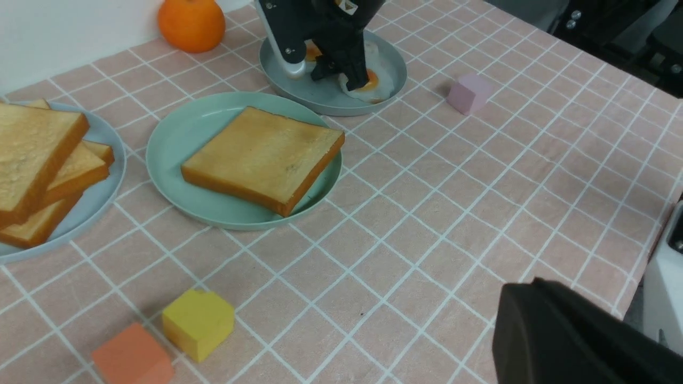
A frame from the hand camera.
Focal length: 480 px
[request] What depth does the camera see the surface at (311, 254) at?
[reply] around 43.1 cm
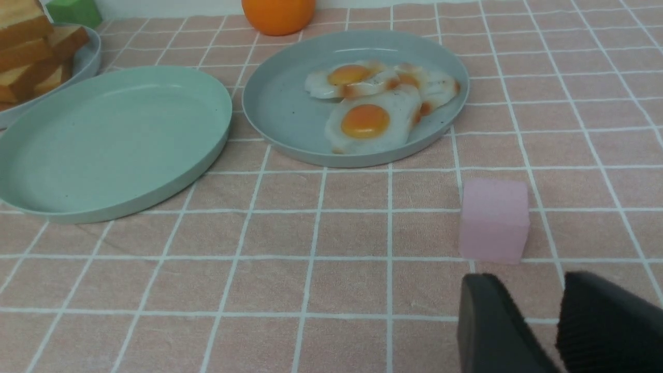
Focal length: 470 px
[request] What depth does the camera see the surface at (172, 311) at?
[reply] around 27.1 cm
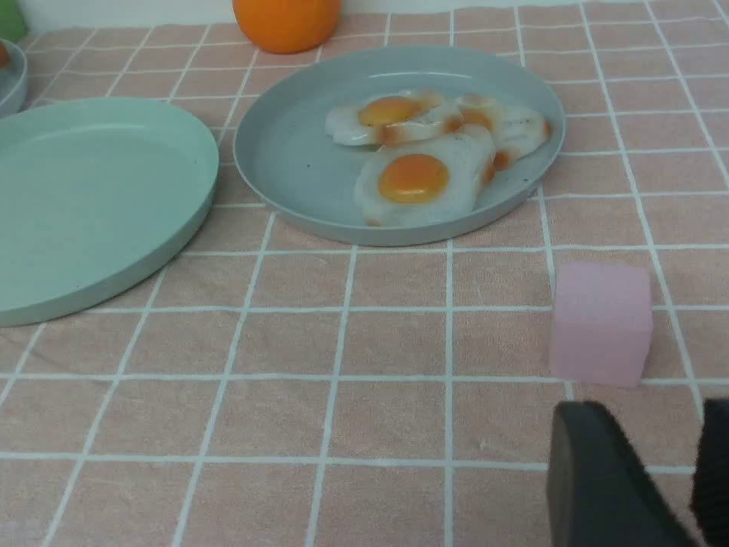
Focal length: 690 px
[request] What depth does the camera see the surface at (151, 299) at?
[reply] around 33.6 cm
